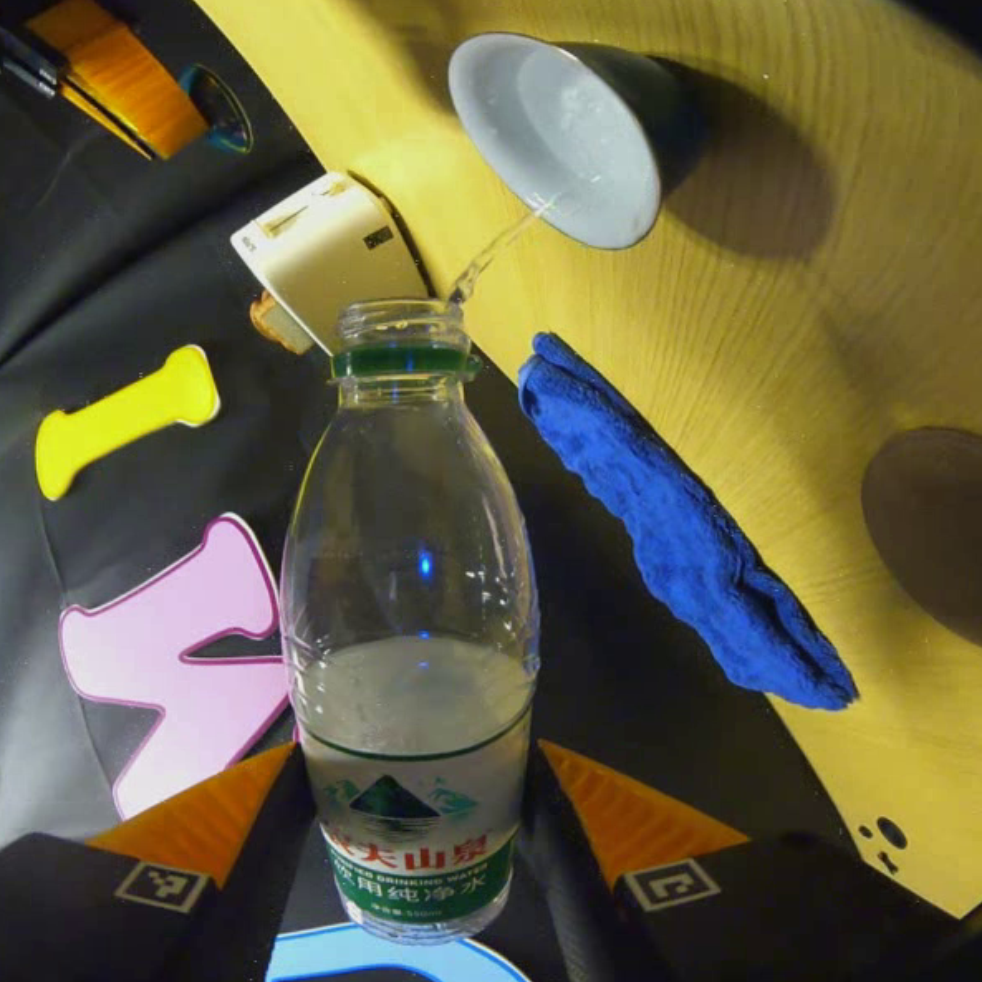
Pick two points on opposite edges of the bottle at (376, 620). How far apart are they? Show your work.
Actual size ≈ 5.2 cm
Opposite edges: (284, 620), (537, 620)
Apparent size = 537 − 284 = 253 px
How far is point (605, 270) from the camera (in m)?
0.213
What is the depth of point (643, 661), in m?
0.393
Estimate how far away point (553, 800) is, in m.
0.103
